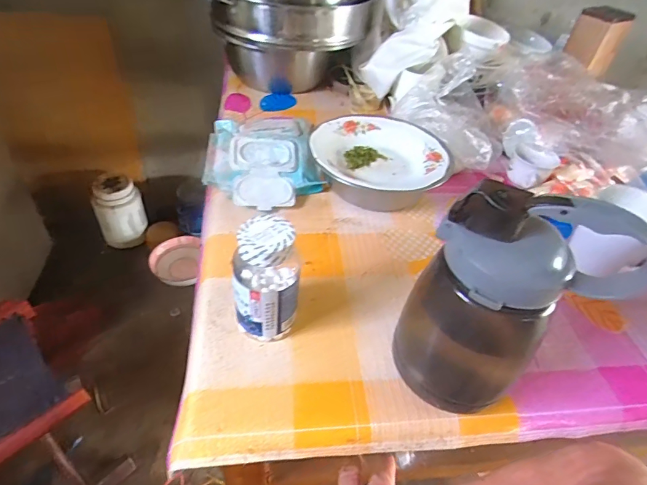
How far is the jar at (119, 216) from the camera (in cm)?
114.2
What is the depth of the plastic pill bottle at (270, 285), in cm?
39.0
